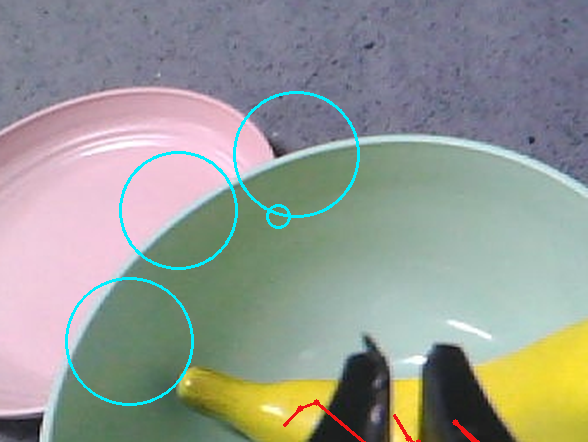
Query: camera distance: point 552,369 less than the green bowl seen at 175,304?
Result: Yep.
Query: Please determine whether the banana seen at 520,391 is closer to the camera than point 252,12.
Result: Yep.
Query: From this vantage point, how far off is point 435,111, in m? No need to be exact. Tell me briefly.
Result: Somewhere near 0.46m.
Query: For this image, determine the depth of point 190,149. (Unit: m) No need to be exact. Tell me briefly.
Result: 0.47m.
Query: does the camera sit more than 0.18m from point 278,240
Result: Yep.
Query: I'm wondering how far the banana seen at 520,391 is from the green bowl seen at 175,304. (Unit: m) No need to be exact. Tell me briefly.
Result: Approximately 0.14m.
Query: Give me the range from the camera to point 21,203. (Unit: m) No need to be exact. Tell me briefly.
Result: Somewhere near 0.48m.
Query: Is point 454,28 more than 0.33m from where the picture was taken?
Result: Yep.
